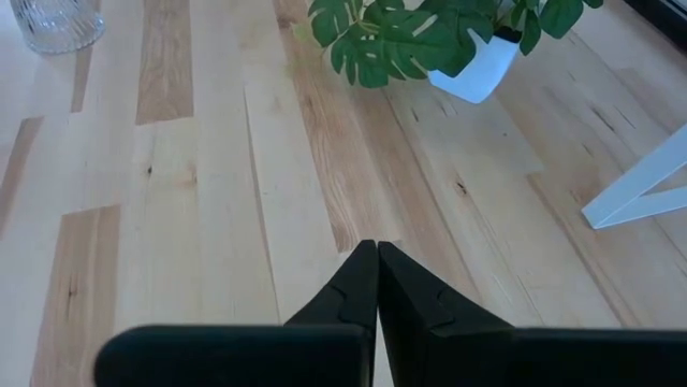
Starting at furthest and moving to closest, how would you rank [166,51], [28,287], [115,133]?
[166,51], [115,133], [28,287]

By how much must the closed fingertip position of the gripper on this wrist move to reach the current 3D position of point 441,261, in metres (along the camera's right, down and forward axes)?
(0.052, 0.024, 0.118)

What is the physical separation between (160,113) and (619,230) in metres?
0.363

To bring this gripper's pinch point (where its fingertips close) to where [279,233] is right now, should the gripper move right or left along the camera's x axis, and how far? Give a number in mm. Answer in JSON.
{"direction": "left", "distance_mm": 55}

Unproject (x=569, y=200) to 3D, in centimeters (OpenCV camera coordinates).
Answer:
(16.5, 0.3, 25.7)

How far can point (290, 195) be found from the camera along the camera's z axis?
0.823ft

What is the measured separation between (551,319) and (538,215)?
7.4 centimetres

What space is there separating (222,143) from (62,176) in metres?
0.114

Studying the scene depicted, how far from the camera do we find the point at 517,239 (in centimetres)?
23.9

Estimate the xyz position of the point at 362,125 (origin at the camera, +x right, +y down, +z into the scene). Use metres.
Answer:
(0.013, -0.058, 0.290)

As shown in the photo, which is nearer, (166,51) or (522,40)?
(522,40)

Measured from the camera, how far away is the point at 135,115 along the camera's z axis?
28.6 centimetres

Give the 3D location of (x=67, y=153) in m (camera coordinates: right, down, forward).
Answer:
(-0.212, -0.032, 0.263)

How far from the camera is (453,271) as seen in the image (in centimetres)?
22.4

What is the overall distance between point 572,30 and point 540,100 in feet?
0.426

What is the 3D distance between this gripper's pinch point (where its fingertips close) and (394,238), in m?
0.129

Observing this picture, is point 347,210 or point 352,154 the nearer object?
point 347,210

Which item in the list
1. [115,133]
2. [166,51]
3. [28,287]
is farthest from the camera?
[166,51]

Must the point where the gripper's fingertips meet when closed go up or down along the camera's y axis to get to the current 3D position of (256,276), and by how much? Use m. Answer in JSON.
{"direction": "down", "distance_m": 0.032}

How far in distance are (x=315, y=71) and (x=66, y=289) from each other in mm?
249

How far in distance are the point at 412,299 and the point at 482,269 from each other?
0.583 feet

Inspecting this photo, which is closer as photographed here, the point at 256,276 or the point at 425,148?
the point at 256,276

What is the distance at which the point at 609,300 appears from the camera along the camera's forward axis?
0.217 m

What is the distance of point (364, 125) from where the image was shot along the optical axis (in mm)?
290

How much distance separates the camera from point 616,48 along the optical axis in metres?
0.361

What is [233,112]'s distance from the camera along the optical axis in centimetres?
29.3

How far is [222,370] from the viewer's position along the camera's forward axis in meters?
0.035
